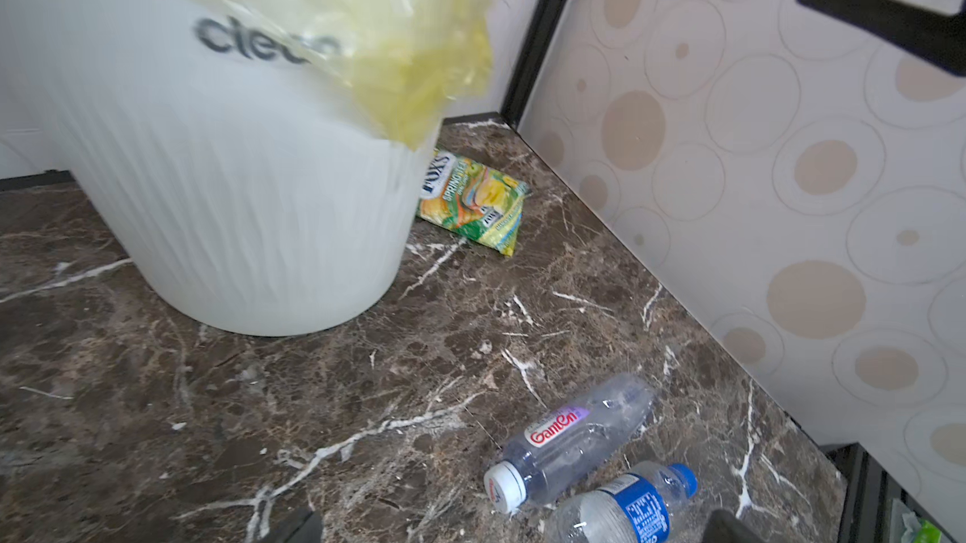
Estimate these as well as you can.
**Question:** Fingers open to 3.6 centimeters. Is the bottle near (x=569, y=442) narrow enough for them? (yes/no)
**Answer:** no

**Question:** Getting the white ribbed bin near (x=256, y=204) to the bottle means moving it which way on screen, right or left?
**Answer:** right

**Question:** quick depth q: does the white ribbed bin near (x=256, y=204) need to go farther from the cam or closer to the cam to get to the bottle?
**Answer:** farther

